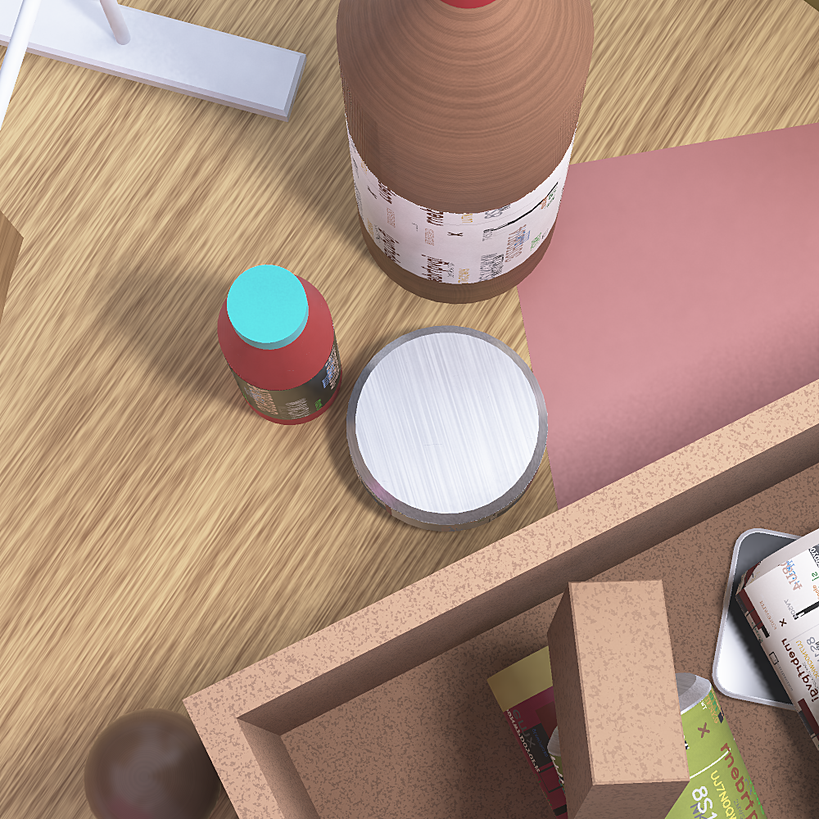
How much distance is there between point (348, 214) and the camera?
3.264 feet

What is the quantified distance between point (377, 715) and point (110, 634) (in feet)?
0.394

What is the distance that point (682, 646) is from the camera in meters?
0.957

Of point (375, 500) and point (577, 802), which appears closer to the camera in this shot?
point (577, 802)

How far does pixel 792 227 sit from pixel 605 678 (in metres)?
0.302

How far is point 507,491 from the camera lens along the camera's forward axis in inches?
36.91

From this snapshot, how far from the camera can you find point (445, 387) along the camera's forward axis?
945mm

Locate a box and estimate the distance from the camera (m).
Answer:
[617, 701], 0.762 m

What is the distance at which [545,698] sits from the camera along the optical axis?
900mm

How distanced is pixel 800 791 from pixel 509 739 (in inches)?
4.89

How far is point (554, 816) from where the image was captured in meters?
0.946

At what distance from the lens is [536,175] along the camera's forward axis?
81.6cm

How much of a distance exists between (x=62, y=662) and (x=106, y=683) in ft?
0.069

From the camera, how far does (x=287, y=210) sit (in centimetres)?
99.5

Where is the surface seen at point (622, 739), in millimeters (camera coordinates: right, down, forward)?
(72, 111, 755)

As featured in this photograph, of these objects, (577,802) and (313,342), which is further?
(313,342)

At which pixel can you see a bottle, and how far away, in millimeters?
(280,345), 849 millimeters

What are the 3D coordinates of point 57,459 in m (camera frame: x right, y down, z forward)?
(-0.153, 0.022, 0.977)
